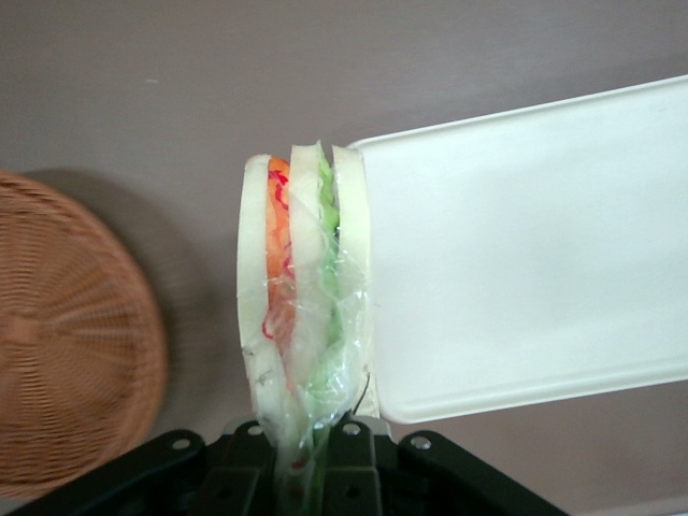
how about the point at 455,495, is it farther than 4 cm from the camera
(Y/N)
Y
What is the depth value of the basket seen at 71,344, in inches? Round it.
The camera is 15 in from the basket seen at 71,344.
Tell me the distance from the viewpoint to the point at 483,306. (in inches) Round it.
Around 15 in.
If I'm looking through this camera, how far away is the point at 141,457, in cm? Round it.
Estimated at 10 cm.
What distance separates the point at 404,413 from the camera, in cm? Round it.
I'd say 40 cm.
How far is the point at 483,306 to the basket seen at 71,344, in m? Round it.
I get 0.38 m.
